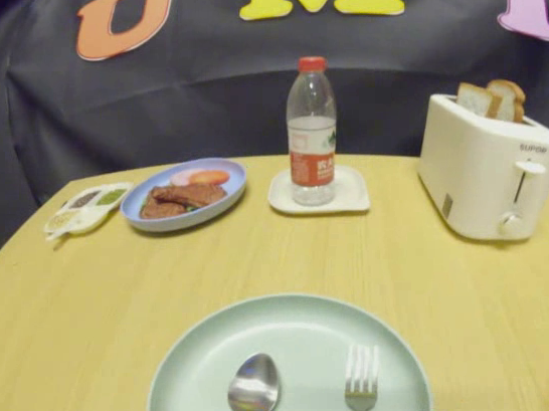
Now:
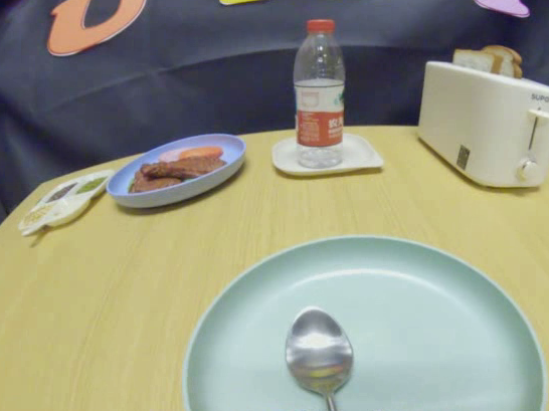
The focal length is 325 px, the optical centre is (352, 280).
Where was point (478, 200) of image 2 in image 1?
[454, 252]
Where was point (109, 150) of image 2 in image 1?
[134, 157]
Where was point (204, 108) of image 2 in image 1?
[223, 124]
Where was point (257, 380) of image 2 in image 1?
[209, 408]
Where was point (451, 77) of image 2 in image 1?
[447, 118]
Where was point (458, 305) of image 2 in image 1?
[380, 367]
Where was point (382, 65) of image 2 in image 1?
[399, 88]
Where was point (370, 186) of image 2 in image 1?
[351, 230]
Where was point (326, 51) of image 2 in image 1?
[317, 90]
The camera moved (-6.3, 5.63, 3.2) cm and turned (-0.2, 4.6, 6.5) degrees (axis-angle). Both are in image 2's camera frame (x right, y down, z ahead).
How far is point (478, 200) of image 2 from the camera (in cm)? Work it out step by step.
Match in image 1: (454, 252)
Lens distortion: too large to triangulate
Depth ≈ 35.2 cm
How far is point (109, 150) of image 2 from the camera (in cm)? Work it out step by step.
Match in image 1: (134, 157)
Lens distortion: too large to triangulate
Depth ≈ 51.8 cm
